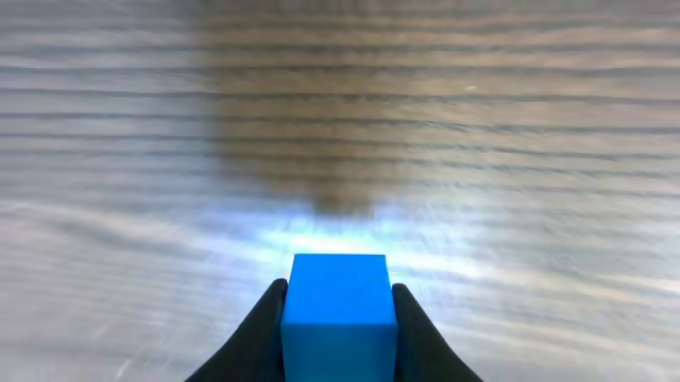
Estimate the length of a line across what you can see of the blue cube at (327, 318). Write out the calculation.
Physical size ≈ 2.6 cm
Opposite edges: (282, 318), (395, 318)
Size in the image = 395 - 282 = 113 px
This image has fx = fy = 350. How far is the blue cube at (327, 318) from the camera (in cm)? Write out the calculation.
Distance from the camera = focal length × physical size / size in the image = 350 × 2.6 / 113 = 8.1 cm
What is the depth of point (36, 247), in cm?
14.6
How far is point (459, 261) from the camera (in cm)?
14.6
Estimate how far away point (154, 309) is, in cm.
15.6
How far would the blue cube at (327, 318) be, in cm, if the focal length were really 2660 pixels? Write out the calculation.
Distance from the camera = focal length × physical size / size in the image = 2660 × 2.6 / 113 = 61.2 cm
